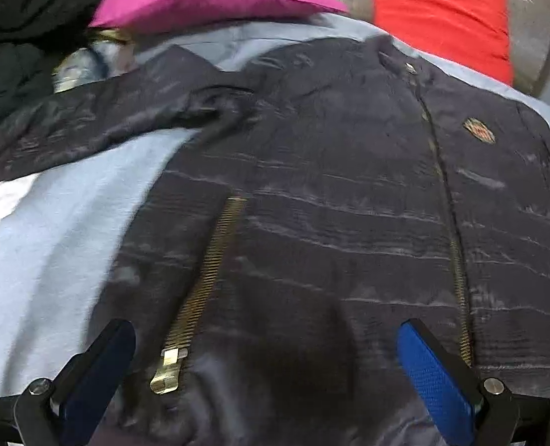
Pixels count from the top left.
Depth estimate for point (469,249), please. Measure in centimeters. 19.0
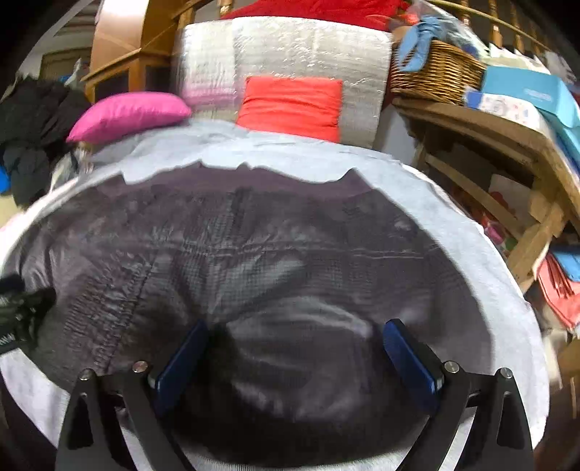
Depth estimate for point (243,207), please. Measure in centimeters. 16.8
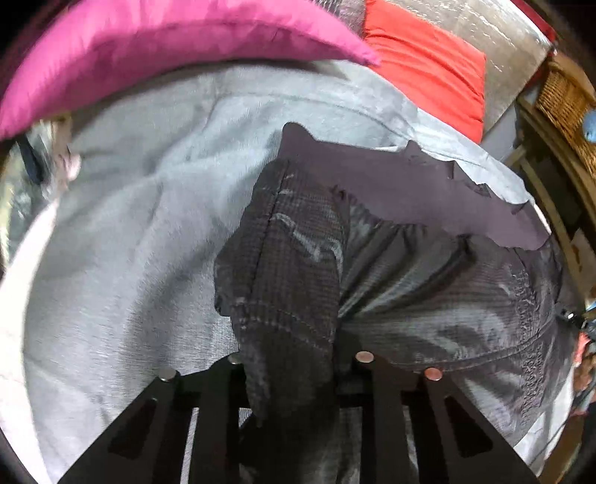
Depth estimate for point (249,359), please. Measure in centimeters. 7.2
